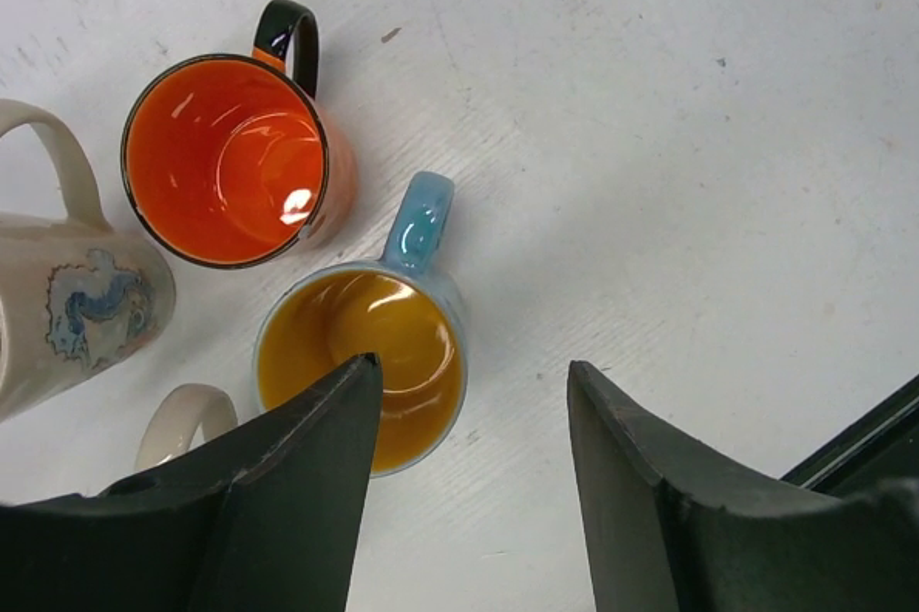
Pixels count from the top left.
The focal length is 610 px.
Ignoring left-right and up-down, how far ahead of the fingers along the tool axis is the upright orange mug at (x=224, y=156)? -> 7 in
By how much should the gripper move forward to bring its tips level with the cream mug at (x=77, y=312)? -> 3 in
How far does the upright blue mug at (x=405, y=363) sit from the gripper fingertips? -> 8 in
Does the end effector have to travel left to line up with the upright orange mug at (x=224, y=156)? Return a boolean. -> True
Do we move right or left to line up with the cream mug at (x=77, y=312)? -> Left
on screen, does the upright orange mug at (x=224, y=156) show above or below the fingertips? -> Above
